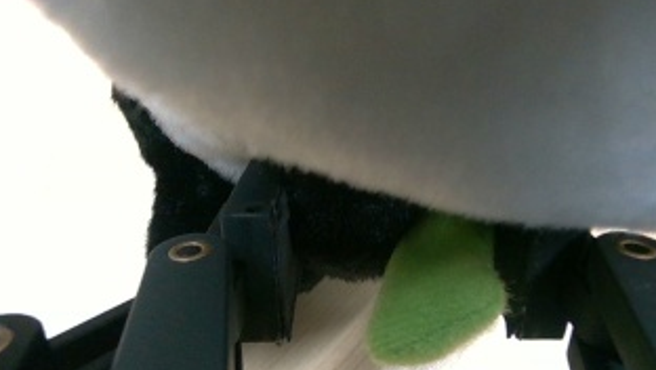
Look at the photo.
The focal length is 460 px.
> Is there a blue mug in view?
No, no blue mug.
> Which lies at the greater depth: point (x=34, y=289) or point (x=408, y=272)? Return JSON.
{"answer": "point (x=34, y=289)"}
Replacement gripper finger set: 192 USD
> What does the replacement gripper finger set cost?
The replacement gripper finger set costs 192 USD.
> The green felt leaf near (x=440, y=289) is how far from the camera, in centimetres? Return JSON.
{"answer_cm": 8.0}
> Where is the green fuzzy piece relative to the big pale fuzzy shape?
The green piece hangs just below the pale fuzzy shape.
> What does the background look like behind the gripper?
Bright, washed-out white, with a pale streaky surface
